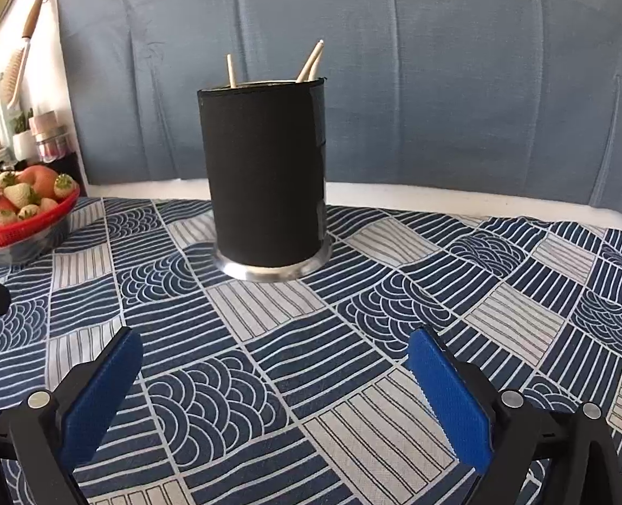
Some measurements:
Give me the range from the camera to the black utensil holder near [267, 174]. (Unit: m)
Seen from the camera, the black utensil holder near [267, 174] lies at a depth of 0.244 m.

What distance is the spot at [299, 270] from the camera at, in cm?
The spot at [299, 270] is at a depth of 29.1 cm.

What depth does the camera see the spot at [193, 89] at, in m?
The z-distance from the camera to the spot at [193, 89] is 0.422 m.

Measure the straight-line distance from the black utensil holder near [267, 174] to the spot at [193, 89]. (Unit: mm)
A string stretched from the black utensil holder near [267, 174] to the spot at [193, 89] would measure 287 mm.

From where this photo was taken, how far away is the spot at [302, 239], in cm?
Measured from the camera, the spot at [302, 239] is 28.3 cm away.

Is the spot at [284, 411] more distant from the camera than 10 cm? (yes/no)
Yes

